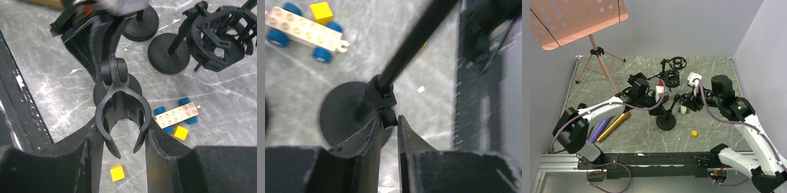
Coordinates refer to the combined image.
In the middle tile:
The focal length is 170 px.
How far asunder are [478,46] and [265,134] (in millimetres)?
417

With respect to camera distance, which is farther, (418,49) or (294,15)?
(294,15)

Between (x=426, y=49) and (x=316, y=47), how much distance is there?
0.199 m

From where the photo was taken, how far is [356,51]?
0.299 m

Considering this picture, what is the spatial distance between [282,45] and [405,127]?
0.242 m

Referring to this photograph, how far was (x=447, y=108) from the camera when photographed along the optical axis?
0.331 meters

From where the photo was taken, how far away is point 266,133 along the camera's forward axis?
0.780 ft

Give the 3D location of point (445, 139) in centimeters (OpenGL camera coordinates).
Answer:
(9.7, -8.0, -31.8)

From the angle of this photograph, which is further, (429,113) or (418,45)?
(429,113)

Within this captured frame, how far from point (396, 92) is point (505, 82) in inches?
10.48

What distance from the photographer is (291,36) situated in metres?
0.254

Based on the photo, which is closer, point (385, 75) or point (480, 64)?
point (385, 75)

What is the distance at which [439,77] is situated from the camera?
1.116 ft

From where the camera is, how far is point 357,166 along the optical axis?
52 millimetres

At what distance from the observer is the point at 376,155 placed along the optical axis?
0.097 meters

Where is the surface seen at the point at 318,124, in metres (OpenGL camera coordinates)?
(-0.110, -0.042, -0.259)

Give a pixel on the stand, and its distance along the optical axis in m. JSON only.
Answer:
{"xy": [410, 42], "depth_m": 0.083}

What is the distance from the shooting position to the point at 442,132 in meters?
0.319

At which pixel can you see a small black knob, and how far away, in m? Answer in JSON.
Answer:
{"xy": [388, 115], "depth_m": 0.132}
